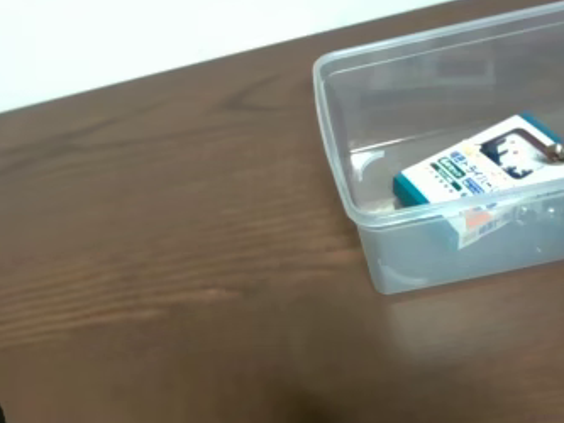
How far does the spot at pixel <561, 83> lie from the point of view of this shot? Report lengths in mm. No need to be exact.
roughly 474 mm
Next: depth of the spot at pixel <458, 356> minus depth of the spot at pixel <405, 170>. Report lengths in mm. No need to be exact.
roughly -84 mm
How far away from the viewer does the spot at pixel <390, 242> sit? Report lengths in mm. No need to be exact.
roughly 340 mm
